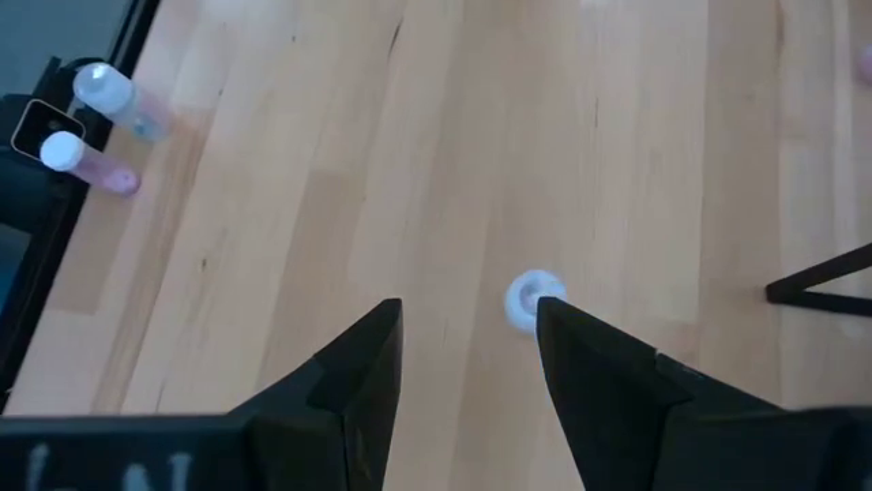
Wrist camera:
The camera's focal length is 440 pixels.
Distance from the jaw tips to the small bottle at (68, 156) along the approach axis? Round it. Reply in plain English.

The approach depth from the fingertips to the small bottle at (68, 156) is about 20 centimeters.

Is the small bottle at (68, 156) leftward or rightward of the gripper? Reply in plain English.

To bring the tool in line with the small bottle at (68, 156), nudge it left.

